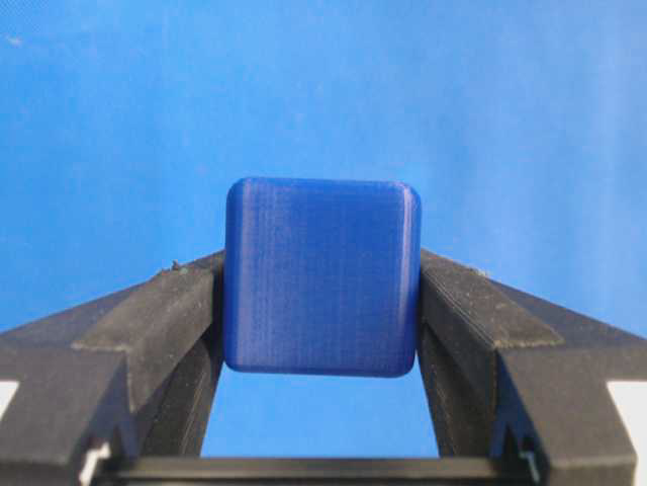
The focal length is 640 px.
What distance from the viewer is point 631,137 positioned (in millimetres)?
281

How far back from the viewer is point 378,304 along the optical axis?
0.426ft

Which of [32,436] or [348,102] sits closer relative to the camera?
[32,436]

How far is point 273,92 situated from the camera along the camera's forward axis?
0.276 m

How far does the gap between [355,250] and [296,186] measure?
0.018 meters

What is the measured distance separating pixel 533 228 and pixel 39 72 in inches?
8.75

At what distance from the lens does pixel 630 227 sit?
282 millimetres

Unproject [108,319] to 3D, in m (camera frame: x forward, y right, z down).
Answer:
(0.107, -0.034, 0.013)

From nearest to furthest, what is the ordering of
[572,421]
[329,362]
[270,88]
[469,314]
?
[572,421] < [469,314] < [329,362] < [270,88]

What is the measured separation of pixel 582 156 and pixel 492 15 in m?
0.073

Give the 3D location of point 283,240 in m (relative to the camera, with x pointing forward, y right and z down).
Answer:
(0.130, -0.006, 0.000)

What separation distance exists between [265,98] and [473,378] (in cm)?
19.2

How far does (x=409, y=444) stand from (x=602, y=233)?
12.5 centimetres

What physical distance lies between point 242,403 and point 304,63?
149mm

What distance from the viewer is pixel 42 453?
0.281 feet

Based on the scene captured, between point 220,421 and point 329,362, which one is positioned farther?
point 220,421

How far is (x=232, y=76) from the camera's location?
0.275 metres

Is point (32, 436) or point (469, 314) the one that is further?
point (469, 314)

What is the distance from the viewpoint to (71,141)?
0.895ft

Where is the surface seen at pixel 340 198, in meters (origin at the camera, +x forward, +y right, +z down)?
(0.130, 0.006, -0.008)

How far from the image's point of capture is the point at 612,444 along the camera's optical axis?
8.6cm

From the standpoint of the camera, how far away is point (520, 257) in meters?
0.281

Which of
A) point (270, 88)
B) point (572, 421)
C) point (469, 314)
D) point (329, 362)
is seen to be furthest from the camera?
point (270, 88)
